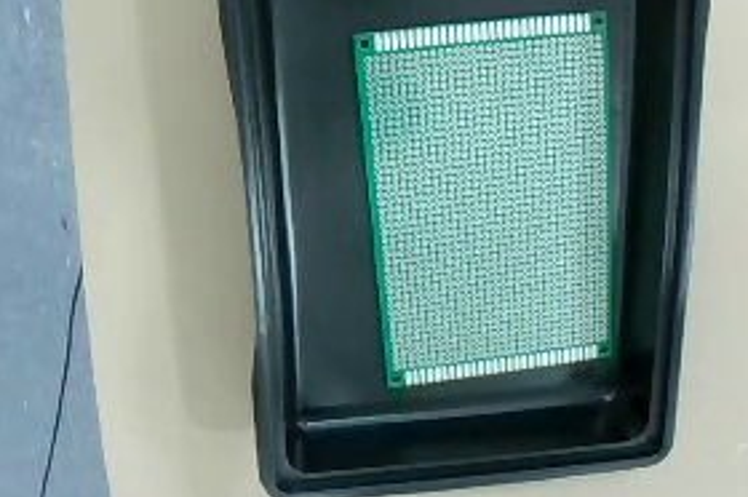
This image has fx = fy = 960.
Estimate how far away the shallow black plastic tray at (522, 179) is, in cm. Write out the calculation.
Actual size ≈ 13.2 cm
Opposite edges: (248, 191), (694, 173)
Size in the image = √((694 - 248)² + (191 - 173)²) = 446 px
Depth = focal length · actual size / size in the image = 960 · 13.2 / 446 = 28.4 cm
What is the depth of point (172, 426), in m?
0.33
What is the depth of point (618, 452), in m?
0.31
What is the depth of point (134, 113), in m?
0.29
